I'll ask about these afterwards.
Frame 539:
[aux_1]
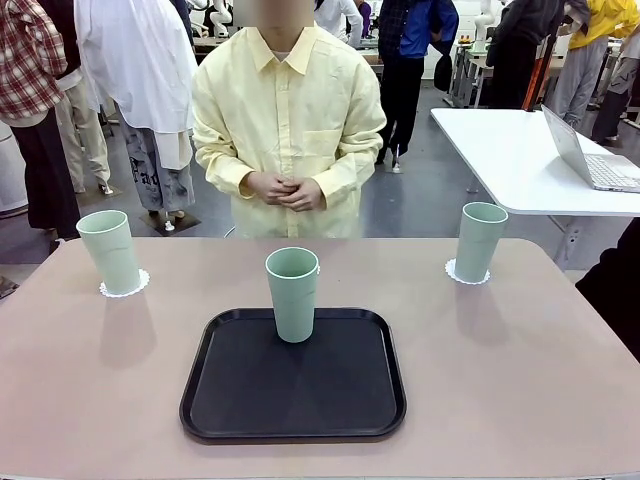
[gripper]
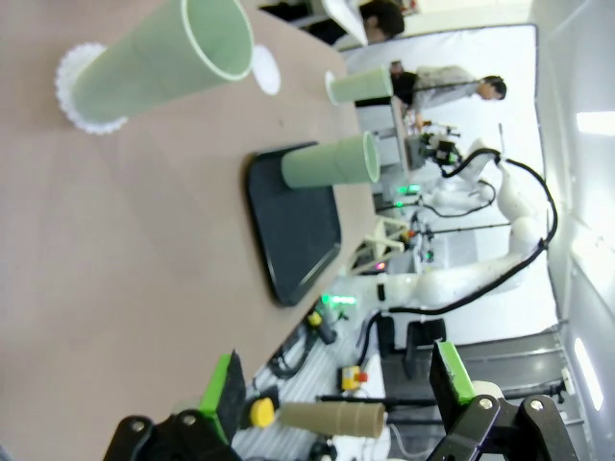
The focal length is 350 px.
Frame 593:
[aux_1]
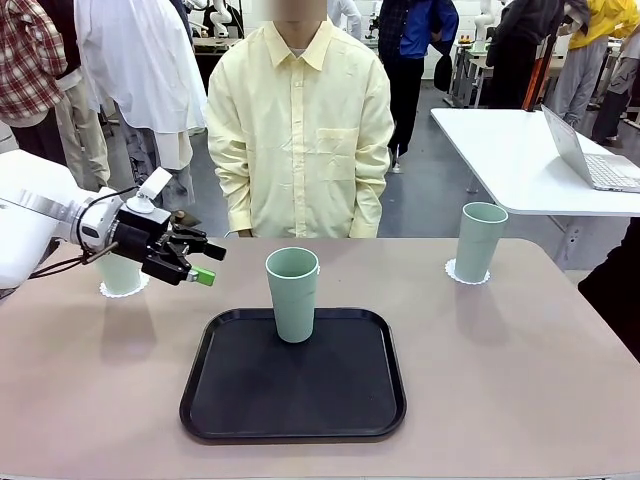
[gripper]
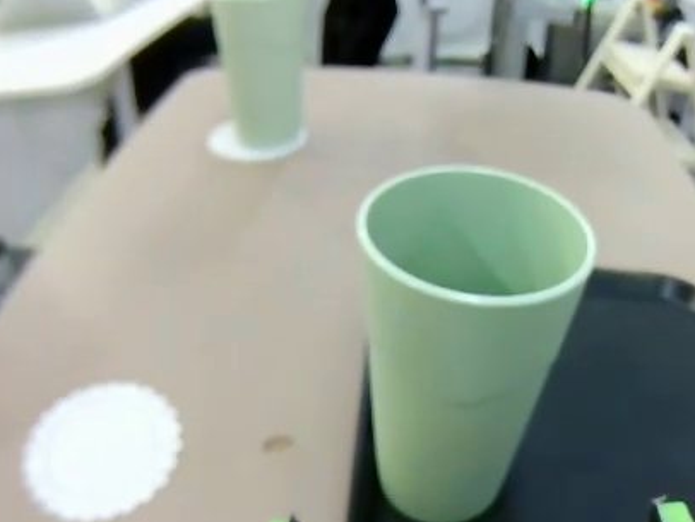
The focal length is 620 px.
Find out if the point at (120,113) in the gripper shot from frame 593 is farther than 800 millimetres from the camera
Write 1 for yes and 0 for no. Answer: 1
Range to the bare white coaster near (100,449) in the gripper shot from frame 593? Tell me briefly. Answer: Estimated at 332 millimetres.
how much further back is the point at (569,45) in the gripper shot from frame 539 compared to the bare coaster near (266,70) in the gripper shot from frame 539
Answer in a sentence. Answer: It's 1793 millimetres farther away.
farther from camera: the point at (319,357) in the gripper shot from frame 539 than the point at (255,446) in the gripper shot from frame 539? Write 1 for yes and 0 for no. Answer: 1
